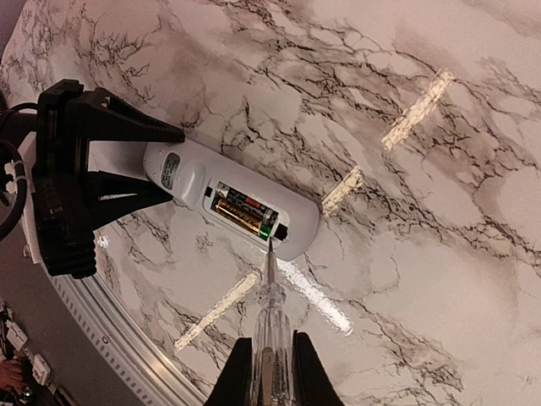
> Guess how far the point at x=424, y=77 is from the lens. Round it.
0.15 m
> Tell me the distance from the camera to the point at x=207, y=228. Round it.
0.23 m
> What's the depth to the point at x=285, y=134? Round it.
0.19 m
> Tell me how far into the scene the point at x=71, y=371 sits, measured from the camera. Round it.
0.39 m
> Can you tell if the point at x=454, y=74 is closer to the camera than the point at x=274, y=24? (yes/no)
Yes
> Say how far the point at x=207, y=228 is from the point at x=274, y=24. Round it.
0.16 m
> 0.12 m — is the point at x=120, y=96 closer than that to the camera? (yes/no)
No
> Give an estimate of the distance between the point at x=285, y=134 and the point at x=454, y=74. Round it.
0.12 m
